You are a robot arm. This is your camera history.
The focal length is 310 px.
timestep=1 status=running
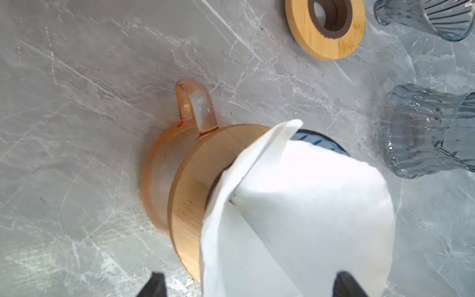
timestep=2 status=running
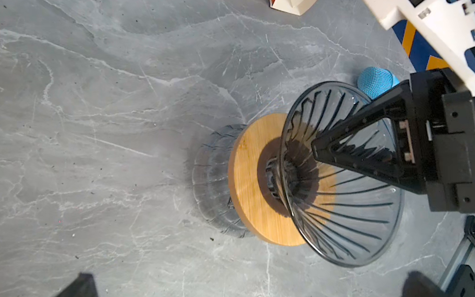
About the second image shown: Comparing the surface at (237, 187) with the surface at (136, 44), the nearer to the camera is the surface at (237, 187).
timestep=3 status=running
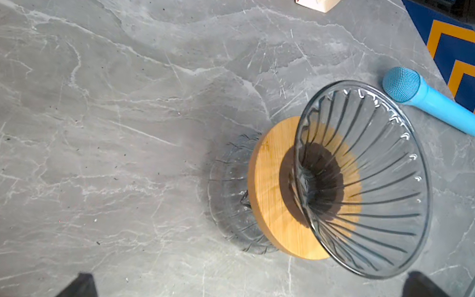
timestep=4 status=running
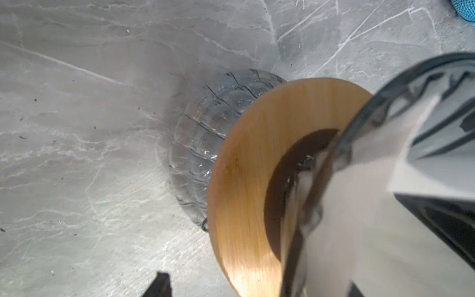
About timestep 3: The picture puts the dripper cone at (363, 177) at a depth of 0.236 metres.
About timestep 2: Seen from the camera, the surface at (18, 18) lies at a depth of 0.290 metres.
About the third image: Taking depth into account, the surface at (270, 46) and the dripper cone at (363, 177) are 0.212 metres apart.
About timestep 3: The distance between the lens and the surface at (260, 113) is 0.361 metres.
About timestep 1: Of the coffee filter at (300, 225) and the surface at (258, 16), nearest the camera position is the coffee filter at (300, 225).
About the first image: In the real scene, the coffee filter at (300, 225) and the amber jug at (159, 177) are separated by 0.135 metres, point to point.
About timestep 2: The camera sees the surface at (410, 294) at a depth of 0.096 metres.
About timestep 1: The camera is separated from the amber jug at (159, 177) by 0.274 metres.
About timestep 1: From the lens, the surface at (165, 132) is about 0.279 metres away.
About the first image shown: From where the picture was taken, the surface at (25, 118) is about 0.238 metres away.
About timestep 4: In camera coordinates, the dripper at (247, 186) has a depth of 0.125 metres.
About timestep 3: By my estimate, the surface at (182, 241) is 0.301 metres from the camera.
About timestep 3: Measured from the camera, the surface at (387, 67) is 0.475 metres away.
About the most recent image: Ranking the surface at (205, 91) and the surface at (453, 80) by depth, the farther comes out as the surface at (205, 91).
